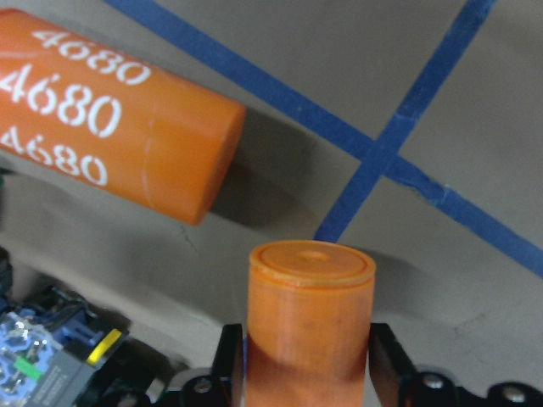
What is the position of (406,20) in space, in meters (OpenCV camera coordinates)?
(0.051, -0.071, 0.151)

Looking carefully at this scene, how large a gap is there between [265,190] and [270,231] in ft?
0.058

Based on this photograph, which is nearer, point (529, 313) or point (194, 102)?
point (194, 102)

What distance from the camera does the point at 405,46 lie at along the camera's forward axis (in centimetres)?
15.3

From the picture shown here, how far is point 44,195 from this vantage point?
0.164m

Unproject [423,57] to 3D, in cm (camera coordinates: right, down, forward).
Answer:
(5.8, -5.8, 15.3)

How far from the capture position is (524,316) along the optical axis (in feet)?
0.566

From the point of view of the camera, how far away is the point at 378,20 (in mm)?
151

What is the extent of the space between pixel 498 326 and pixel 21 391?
199 millimetres

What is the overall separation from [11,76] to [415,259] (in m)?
0.159

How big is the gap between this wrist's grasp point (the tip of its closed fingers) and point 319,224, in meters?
0.050

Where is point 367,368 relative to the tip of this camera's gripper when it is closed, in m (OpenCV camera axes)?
(0.029, 0.016, 0.015)

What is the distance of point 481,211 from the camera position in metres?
0.164

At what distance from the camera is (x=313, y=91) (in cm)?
15.6

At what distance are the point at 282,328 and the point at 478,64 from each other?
126 millimetres

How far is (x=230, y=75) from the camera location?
0.155 m

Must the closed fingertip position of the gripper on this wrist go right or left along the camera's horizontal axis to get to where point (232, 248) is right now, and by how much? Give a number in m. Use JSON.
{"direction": "left", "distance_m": 0.030}

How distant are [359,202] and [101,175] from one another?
0.099 m

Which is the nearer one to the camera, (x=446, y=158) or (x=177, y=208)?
(x=177, y=208)

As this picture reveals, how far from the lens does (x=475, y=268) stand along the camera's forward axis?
0.553 ft

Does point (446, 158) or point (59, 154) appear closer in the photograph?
point (59, 154)

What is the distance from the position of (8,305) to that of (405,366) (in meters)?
0.162

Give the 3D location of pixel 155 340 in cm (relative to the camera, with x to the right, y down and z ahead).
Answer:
(-5.3, 6.0, 17.5)

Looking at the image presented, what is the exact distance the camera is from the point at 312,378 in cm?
12.8

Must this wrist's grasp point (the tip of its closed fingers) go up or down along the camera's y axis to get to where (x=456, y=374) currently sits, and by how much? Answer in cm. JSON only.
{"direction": "down", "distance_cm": 1.9}
